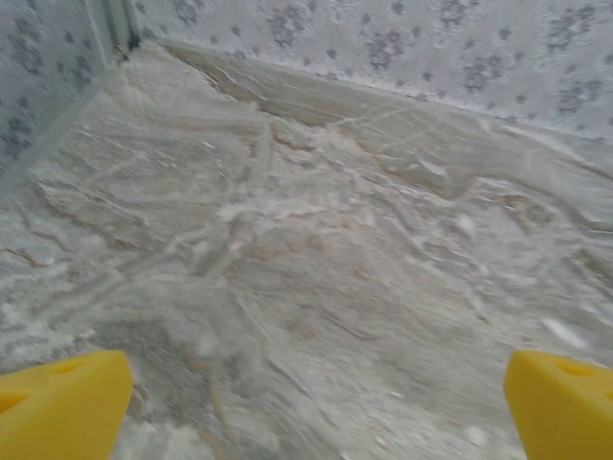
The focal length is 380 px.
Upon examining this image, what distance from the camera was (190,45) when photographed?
16.77 inches

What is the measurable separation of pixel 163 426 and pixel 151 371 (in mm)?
32

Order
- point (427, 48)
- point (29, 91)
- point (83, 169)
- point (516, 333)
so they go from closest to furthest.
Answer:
point (516, 333) → point (83, 169) → point (29, 91) → point (427, 48)

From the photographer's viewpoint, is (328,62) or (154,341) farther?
(328,62)

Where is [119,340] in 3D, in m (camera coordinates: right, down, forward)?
(-0.115, 0.068, 0.231)

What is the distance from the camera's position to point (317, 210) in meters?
0.314

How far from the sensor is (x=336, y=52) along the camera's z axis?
1.400 ft

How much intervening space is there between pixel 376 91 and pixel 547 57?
0.590ft

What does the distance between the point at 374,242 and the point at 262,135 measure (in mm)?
148

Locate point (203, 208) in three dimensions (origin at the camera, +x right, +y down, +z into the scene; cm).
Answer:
(-8.0, -1.7, 29.8)

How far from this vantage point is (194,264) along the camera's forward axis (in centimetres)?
26.8

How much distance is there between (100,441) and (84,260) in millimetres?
209

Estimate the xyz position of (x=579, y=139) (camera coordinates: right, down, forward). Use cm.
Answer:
(31.9, -10.5, 43.1)

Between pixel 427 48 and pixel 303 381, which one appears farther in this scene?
pixel 427 48

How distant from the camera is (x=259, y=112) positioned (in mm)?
376

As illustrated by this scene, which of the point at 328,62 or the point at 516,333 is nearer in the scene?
the point at 516,333

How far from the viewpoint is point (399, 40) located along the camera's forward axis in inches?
15.97

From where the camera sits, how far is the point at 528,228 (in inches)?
13.27

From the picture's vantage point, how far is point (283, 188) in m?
0.322

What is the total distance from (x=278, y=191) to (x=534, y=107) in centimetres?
33.5

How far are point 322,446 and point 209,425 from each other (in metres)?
0.066

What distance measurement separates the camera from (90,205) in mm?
284

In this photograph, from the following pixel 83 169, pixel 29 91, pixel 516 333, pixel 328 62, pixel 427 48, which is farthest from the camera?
pixel 328 62
